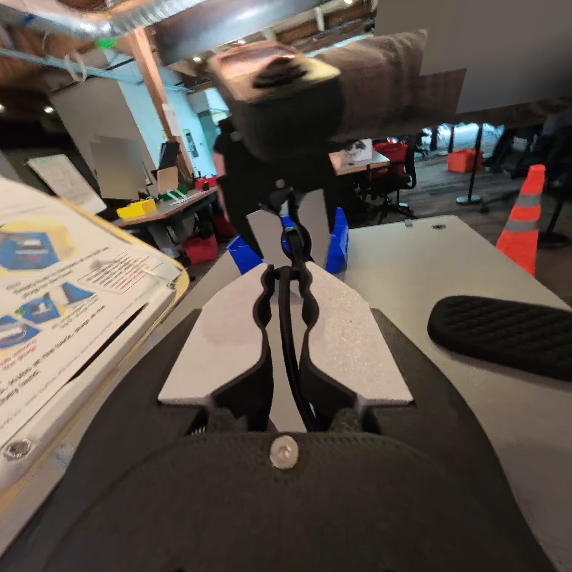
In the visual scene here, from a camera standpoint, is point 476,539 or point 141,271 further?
point 141,271

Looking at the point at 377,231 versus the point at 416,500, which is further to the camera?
the point at 377,231

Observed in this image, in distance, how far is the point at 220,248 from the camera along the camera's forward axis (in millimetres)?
3247

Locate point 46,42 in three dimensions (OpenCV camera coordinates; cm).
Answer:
(-356.0, -361.7, 356.4)

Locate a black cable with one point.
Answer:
(286, 334)

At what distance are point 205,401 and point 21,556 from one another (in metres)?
0.409

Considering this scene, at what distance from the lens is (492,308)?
365 mm

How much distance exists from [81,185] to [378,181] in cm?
230.5

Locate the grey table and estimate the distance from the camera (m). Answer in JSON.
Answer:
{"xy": [417, 263], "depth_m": 0.550}

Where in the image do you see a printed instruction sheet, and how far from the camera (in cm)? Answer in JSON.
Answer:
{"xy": [62, 294], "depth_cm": 24.6}

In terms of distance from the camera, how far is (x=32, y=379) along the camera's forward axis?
185mm

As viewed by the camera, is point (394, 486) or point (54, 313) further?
point (54, 313)

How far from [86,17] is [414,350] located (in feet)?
16.337

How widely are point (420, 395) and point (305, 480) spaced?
1.48 inches

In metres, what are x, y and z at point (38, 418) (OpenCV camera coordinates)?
(-0.169, 0.090, 0.163)

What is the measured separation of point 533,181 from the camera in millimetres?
1076

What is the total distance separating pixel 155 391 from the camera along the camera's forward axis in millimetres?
64

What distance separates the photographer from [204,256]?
285.0 centimetres

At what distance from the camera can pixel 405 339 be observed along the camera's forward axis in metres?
0.080

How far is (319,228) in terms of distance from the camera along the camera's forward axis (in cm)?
20.7

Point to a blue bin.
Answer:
[335, 244]
